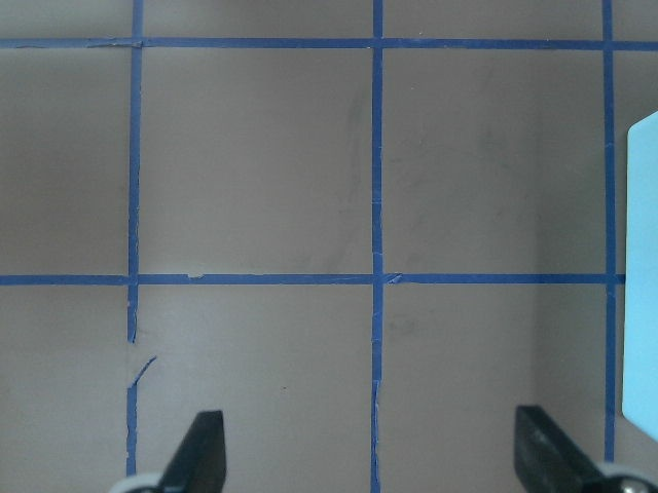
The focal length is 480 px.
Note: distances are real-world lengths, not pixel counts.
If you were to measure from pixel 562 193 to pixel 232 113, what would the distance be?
34.6cm

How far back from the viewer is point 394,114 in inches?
19.01

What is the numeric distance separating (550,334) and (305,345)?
0.25 metres

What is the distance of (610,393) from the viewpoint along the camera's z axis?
0.49 meters

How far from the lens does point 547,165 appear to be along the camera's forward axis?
0.49m

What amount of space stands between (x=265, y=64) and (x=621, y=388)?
19.37 inches

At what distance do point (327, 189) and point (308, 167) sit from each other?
0.03 metres

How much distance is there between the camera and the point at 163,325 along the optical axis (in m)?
0.48

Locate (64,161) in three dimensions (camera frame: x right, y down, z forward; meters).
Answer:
(-0.272, -0.082, 0.477)

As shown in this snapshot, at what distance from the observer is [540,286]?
0.48 m

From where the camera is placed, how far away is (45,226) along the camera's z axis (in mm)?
476

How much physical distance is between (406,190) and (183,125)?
235mm

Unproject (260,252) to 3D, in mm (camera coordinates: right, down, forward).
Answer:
(-75, 9, 480)

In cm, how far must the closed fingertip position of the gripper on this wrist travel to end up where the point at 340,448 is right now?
35.4

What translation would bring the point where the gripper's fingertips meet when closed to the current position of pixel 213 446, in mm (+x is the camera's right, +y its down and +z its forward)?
(-44, -4, -29)

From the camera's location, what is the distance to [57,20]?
1.566ft

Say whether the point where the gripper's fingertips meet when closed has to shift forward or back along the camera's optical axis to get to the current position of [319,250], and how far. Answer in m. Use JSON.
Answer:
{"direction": "forward", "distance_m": 0.322}

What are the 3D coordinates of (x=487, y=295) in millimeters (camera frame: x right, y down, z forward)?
(155, 53, 484)

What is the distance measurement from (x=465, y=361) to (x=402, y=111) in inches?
10.32

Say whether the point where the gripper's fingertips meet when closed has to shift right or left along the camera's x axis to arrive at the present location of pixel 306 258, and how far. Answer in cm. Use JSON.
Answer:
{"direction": "left", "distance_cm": 3.9}

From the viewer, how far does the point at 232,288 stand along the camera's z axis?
1.574 ft

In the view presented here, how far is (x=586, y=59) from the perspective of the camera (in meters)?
0.49
